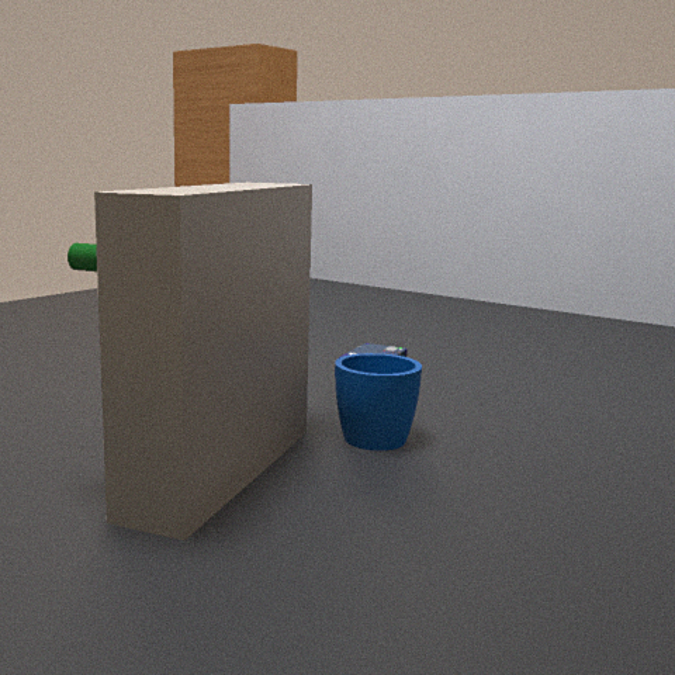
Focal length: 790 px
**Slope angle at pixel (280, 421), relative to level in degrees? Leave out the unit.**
90

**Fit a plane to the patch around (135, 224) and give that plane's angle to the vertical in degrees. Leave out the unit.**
0

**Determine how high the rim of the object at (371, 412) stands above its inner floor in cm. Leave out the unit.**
5.4

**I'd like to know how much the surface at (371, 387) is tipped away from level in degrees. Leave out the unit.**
88

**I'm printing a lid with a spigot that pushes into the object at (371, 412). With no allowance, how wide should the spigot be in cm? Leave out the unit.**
5.3

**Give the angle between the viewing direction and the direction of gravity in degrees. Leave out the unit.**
77

